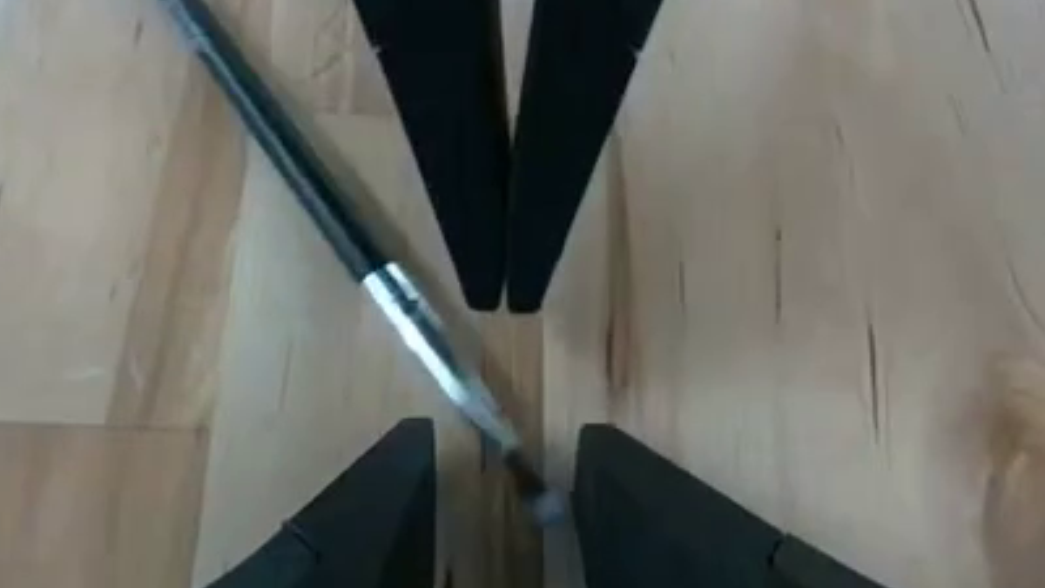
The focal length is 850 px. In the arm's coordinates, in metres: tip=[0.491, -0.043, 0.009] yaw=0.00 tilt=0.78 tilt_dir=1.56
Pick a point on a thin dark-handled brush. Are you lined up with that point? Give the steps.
Thin dark-handled brush: pixel (257, 131)
Spot straight below the gripper: (522, 472)
Error right in the picture ≈ -0.038 m
Error up in the picture ≈ 0.051 m
Picture right, in the arm's axes = (cos(yaw), sin(yaw)) = (cos(0.00), sin(0.00)) = (1.000, 0.000)
Picture up, in the arm's axes = (-sin(yaw), cos(yaw)) = (0.000, 1.000)
Move = error right * picture right + error up * picture up = -0.038 * (1.000, 0.000) + 0.051 * (0.000, 1.000) = (-0.038, 0.051) m
Goal = tip + move = (0.491, -0.043) + (-0.038, 0.051) = (0.453, 0.008) m
Length of the move = sqrt((-0.038)^2 + 0.051^2) = 0.064 m
Lined up (within 0.02 m)? 0.064 >= 0.02, so no
